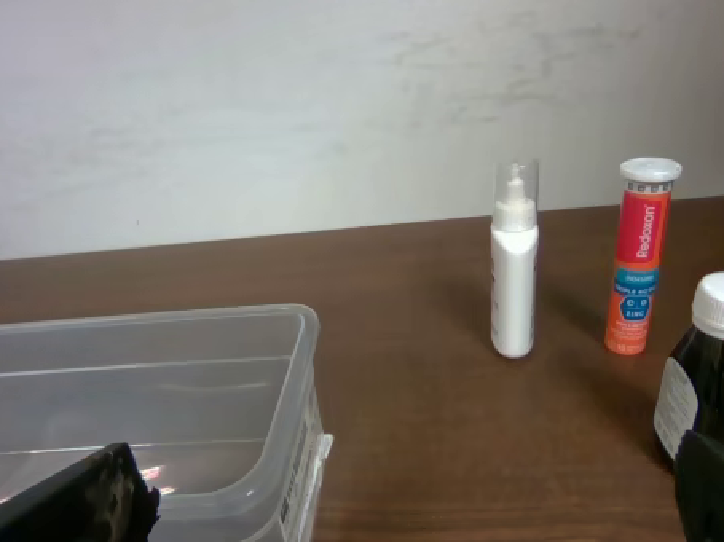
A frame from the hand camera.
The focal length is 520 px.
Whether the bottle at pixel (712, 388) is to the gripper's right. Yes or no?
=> Yes
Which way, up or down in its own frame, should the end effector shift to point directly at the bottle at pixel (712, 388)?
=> down
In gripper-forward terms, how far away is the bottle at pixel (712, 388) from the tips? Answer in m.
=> 0.134
